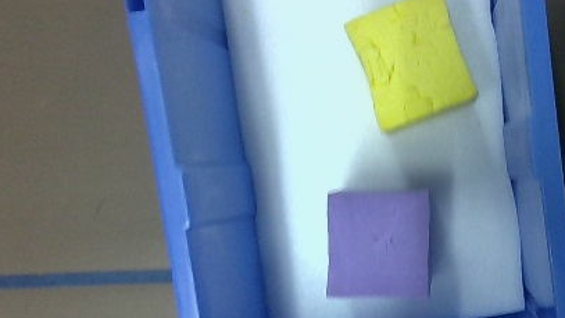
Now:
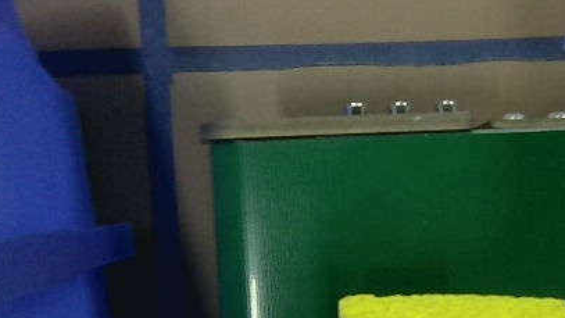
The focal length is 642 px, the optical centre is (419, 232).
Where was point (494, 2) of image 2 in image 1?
out of view
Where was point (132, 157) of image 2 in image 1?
out of view
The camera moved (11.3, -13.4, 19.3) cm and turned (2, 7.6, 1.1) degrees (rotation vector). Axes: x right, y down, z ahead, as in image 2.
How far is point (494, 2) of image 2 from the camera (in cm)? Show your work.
Match in image 1: out of view, so can't triangulate
Depth by eye ≈ 25.8 cm
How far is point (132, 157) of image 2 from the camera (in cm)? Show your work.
Match in image 1: out of view, so can't triangulate
Depth by eye ≈ 25.0 cm
